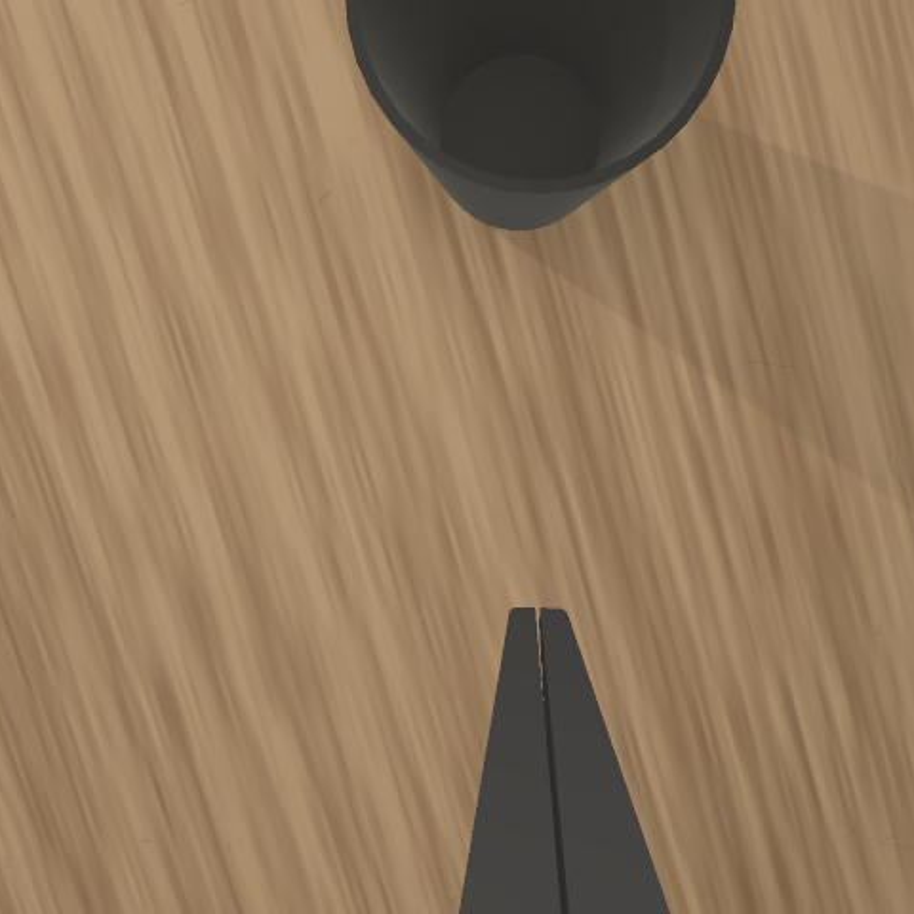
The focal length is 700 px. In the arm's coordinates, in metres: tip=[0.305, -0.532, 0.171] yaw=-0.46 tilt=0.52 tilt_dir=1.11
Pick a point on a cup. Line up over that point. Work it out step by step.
Cup: at (537, 92)
Spot straight below the gripper: (510, 508)
Gap right in the picture ≈ 0.006 m
Gap up in the picture ≈ 0.144 m
Picture right, in the arm's axes = (cos(yaw), sin(yaw)) = (cos(-0.46), sin(-0.46)) = (0.896, -0.444)
Picture up, in the arm's axes = (-sin(yaw), cos(yaw)) = (0.444, 0.896)
Move = gap right * picture right + gap up * picture up = 0.006 * (0.896, -0.444) + 0.144 * (0.444, 0.896) = (0.069, 0.126) m
Goal = tip + move = (0.305, -0.532) + (0.069, 0.126) = (0.374, -0.406) m
Distance to move = sqrt(0.069^2 + 0.126^2) = 0.144 m
Lined up to begin with (within 0.02 m)? 0.144 >= 0.02, so no
